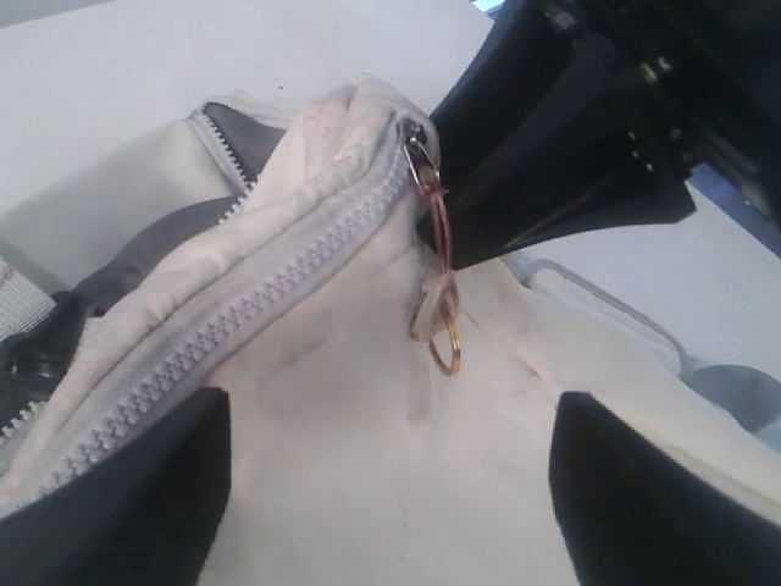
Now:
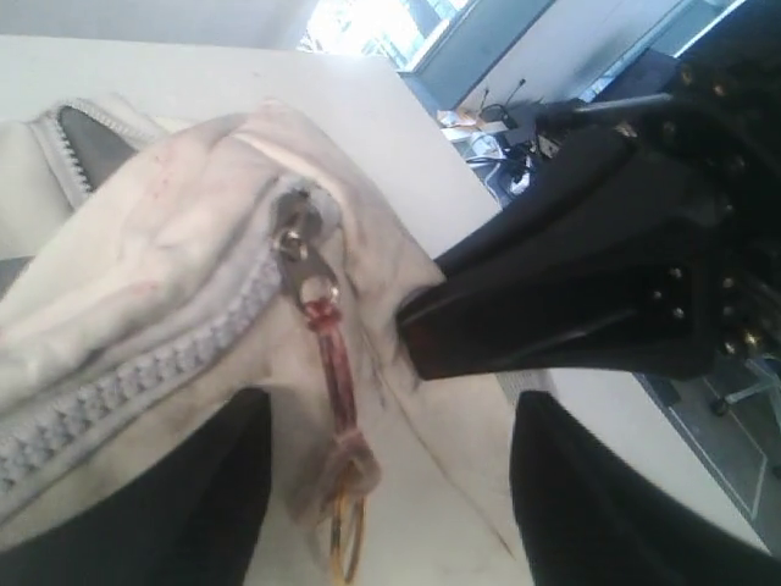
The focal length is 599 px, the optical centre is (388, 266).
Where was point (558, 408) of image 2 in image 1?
on the gripper
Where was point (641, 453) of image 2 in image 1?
[738, 283]
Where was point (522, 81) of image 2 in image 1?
out of view
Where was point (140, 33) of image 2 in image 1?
out of view
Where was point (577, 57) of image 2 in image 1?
out of view
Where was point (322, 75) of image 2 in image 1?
out of view
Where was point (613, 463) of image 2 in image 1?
on the gripper
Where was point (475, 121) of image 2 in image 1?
out of view
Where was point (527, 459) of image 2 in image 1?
on the gripper
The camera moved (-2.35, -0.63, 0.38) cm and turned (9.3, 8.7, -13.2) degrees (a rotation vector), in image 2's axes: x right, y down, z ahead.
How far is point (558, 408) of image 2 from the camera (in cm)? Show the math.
In image 1: it moves with the camera, so can't triangulate
Depth ≈ 10.8 cm
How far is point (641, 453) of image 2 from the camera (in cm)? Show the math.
In image 1: (738, 283)
Lens distortion: small
Corrected for the turn = (738, 283) rotated by (-9.3, -8.7, 13.2) degrees = (610, 443)
Parallax in x = 610 - 641 = -31 px
Pixels from centre = 610 - 388 = 222 px
Depth = (focal length × move right - pixels from centre × move ahead) / parallax = (599 × (-2.35) - 222 × 0.38) / (-31) = (-1407.65 - 84.36) / (-31) = -1492.01 / (-31) = 48.1 cm
